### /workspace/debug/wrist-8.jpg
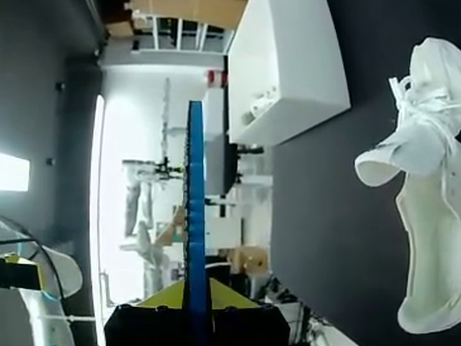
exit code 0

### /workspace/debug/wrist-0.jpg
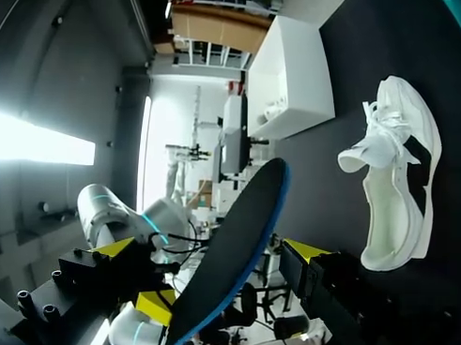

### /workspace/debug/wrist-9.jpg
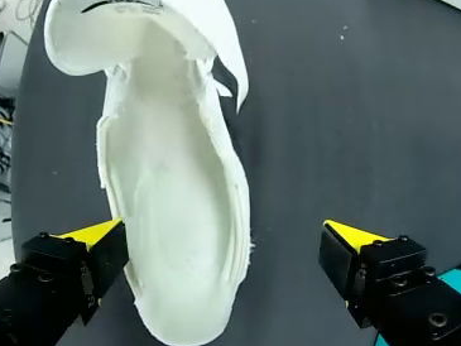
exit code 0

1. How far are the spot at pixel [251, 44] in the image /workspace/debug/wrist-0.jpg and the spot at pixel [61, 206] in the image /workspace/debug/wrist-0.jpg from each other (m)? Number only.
4.35
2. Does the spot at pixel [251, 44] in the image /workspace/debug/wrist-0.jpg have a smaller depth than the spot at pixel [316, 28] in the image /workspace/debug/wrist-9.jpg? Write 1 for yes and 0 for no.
0
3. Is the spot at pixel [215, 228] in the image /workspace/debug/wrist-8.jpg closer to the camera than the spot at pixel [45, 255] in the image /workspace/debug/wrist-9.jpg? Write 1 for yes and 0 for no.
0
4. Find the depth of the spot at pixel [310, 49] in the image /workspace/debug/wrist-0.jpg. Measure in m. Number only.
0.43
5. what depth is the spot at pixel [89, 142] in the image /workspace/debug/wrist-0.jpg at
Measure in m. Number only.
1.97
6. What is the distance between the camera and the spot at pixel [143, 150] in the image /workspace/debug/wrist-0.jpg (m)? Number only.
4.48
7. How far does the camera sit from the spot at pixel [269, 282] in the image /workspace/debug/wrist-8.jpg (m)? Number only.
2.26
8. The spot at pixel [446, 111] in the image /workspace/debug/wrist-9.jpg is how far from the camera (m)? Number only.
0.26
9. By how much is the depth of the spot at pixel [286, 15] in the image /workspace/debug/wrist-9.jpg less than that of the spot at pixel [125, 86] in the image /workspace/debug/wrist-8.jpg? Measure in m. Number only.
4.38
